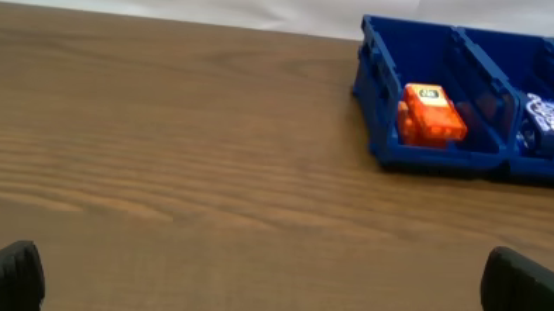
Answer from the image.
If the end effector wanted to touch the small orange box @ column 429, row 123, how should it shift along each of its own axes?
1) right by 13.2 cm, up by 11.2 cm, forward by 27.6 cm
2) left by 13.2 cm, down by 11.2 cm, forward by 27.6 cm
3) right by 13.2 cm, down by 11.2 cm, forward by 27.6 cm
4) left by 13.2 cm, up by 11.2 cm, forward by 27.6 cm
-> 3
